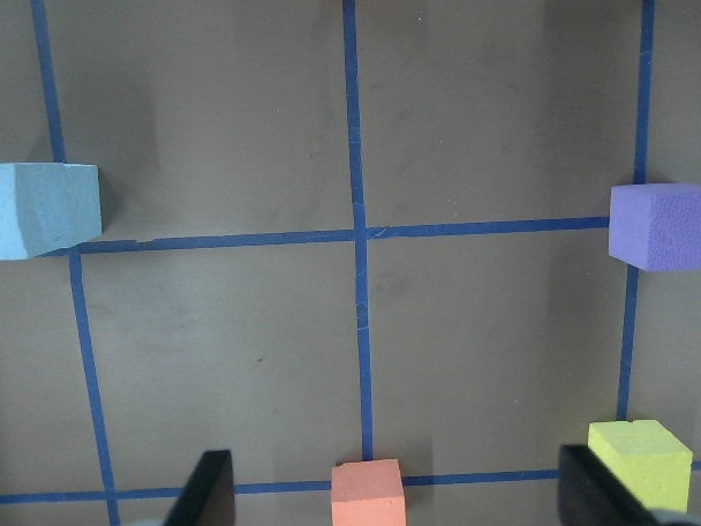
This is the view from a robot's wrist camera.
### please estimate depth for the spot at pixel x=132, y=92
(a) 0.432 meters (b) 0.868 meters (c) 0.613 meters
(a)

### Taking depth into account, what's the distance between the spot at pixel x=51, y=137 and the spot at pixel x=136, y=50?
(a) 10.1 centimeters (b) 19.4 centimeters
(a)

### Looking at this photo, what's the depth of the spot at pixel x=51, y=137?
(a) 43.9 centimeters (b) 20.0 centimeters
(a)

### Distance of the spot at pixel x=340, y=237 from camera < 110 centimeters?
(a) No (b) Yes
(b)

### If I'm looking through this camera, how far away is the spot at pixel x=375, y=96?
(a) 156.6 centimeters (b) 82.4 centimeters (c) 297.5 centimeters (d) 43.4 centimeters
(d)

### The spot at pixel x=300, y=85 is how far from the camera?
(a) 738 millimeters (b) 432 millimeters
(b)

